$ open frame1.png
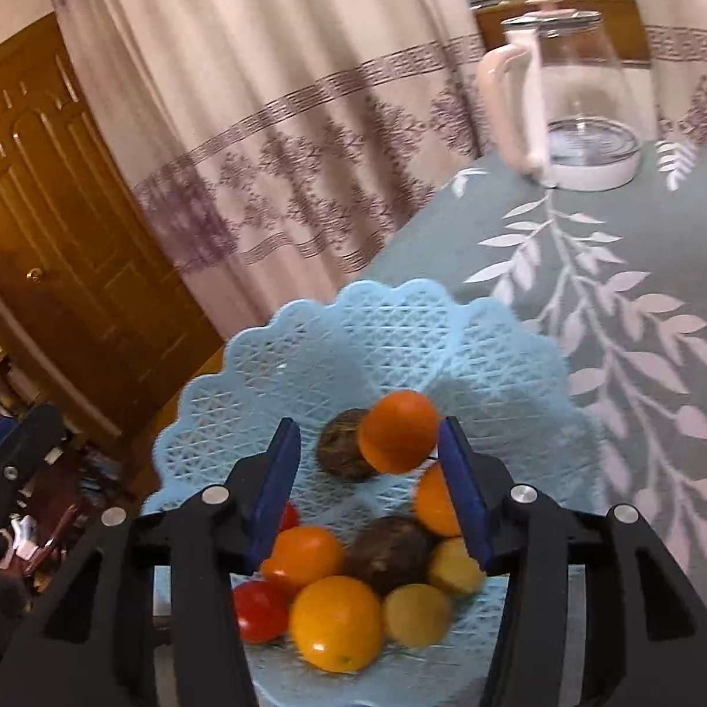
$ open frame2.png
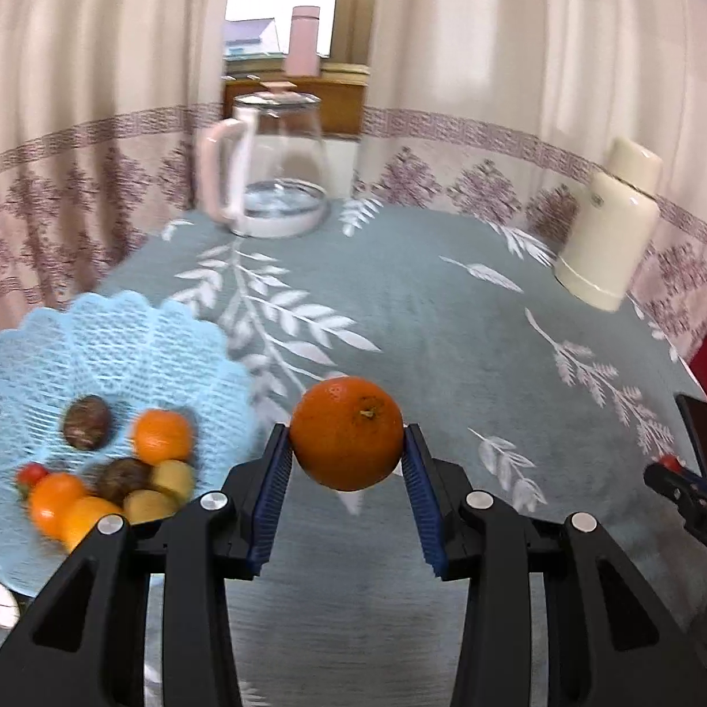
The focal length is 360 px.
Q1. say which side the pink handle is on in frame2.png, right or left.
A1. Left

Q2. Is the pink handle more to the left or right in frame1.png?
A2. Right

